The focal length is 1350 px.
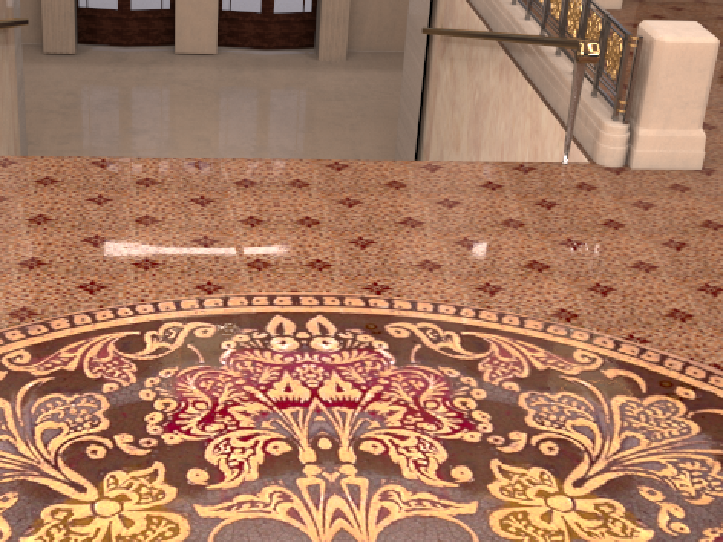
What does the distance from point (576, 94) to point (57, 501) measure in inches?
177

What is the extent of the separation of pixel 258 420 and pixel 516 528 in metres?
1.18

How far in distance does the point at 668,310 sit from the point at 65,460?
10.2 feet

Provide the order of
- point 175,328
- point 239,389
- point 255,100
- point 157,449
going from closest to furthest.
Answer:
point 157,449, point 239,389, point 175,328, point 255,100

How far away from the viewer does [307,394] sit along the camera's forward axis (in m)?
5.73

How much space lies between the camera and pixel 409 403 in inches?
226

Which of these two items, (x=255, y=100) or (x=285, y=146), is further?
(x=255, y=100)

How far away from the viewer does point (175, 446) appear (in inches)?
208

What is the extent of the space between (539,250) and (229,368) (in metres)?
2.10

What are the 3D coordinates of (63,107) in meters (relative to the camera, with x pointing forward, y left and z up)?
(17.54, 3.89, 2.12)

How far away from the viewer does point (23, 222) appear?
7.08 m

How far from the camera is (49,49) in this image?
19.5m

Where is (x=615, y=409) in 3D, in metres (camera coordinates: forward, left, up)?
(5.82, -1.08, -0.60)

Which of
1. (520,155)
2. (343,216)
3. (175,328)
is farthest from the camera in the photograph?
(520,155)

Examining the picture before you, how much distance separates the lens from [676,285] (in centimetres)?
696

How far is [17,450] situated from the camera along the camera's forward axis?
518cm

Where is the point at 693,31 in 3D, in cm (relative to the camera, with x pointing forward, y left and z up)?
(826, -196, 141)

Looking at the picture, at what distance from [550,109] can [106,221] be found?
351cm

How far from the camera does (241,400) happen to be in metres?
5.65

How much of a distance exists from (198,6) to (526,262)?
13463 millimetres

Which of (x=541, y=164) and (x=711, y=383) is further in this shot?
(x=541, y=164)

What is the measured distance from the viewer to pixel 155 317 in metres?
6.25

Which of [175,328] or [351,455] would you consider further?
[175,328]
